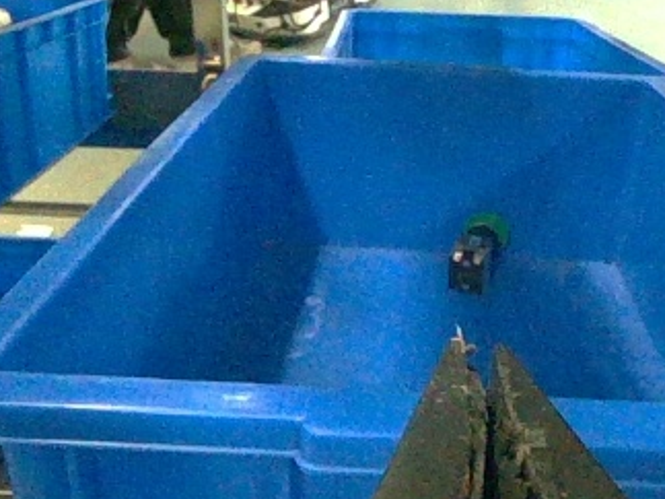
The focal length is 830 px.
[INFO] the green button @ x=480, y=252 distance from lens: 0.657 m.
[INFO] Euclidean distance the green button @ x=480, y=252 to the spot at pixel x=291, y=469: 0.426 m.
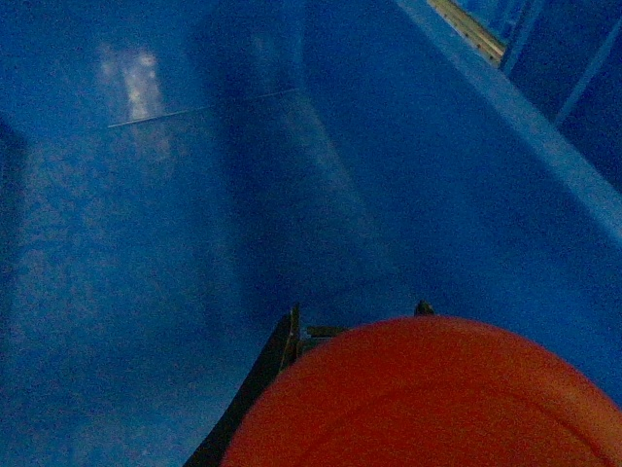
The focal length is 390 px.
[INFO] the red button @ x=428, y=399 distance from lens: 0.057 m.
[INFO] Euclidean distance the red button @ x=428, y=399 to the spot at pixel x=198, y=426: 0.239 m.
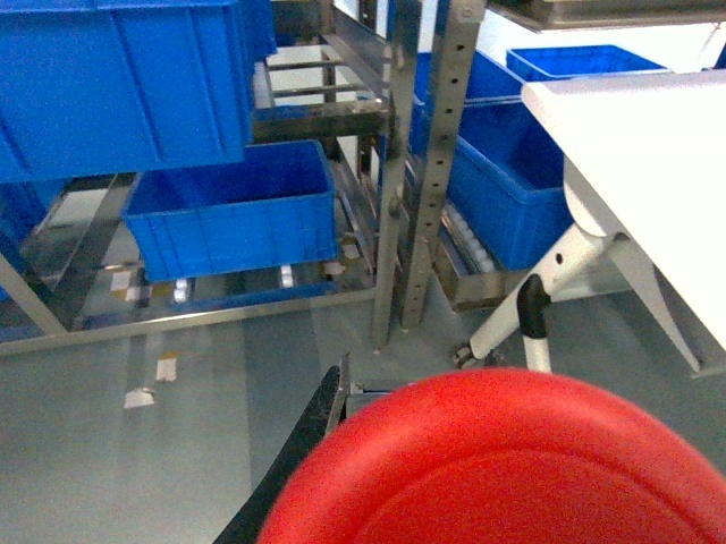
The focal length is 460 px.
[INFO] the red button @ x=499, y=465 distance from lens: 0.066 m.
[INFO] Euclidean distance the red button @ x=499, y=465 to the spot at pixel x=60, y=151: 0.556 m.
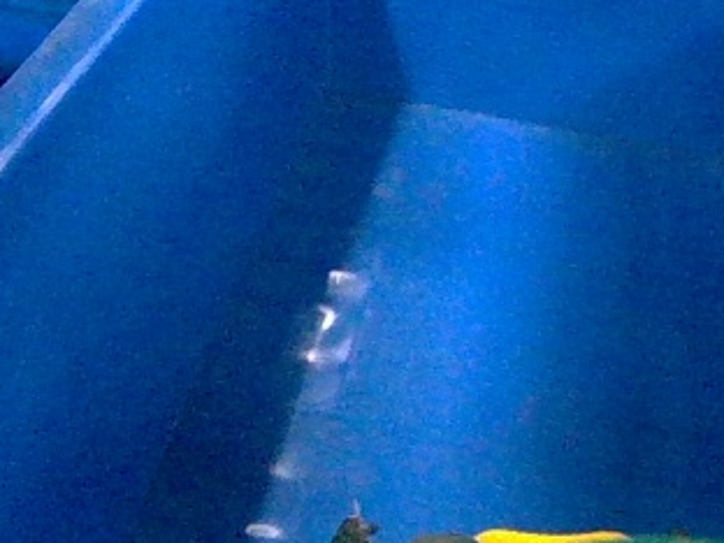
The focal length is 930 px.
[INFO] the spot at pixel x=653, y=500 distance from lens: 0.378 m.
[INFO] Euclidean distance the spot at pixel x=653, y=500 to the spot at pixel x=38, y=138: 0.275 m.
